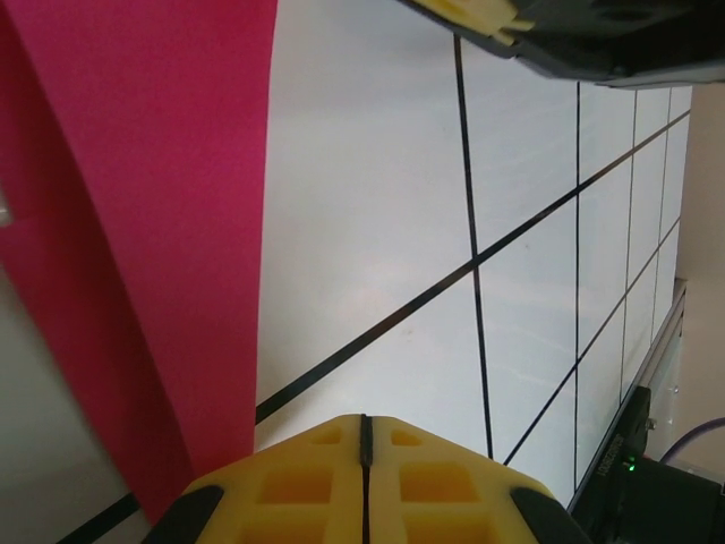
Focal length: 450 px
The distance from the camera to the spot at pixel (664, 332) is 46.6 centimetres.
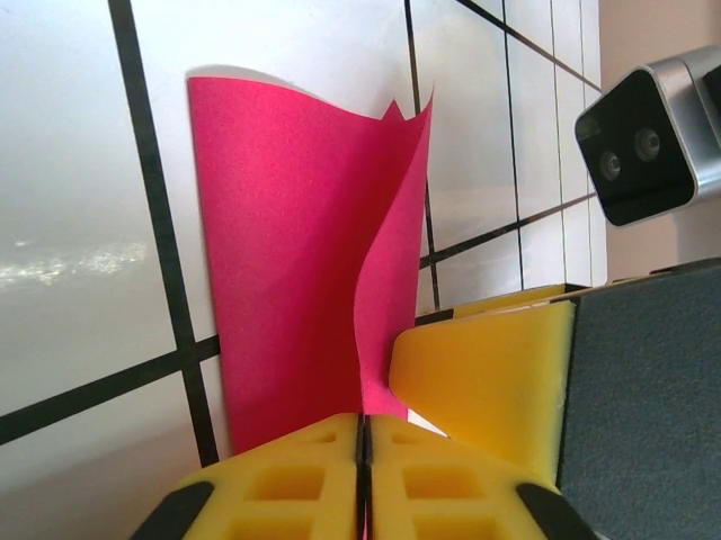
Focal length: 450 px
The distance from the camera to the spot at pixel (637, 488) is 7.4 centimetres.
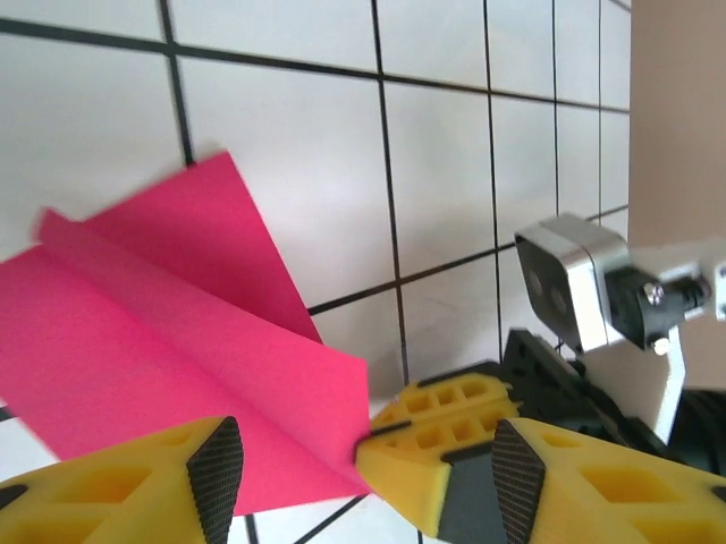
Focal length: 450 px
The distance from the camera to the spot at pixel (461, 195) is 26.5 centimetres.
